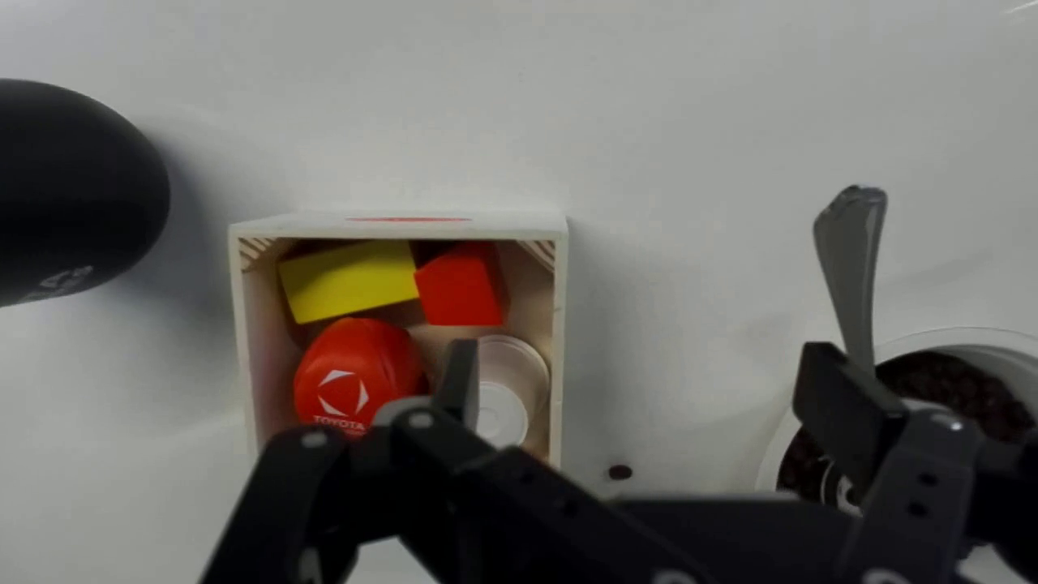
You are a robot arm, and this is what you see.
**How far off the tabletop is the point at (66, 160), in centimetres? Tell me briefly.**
Its height is 6.7 cm.

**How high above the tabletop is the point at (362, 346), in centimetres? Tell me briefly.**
Its height is 5.2 cm.

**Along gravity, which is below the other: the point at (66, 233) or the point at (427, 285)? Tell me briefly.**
It's the point at (427, 285).

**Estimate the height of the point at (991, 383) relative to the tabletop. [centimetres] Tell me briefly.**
It's 2.6 cm up.

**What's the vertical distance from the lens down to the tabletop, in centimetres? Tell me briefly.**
The camera is at 28.3 cm.

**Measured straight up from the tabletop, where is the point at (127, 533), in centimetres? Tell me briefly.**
It's 0.0 cm up.

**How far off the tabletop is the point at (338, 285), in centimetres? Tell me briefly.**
Its height is 3.1 cm.

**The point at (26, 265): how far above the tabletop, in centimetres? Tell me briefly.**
It's 8.7 cm up.

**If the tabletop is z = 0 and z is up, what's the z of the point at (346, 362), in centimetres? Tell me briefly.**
It's 5.7 cm up.

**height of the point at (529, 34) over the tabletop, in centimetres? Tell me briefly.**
Its height is 0.0 cm.

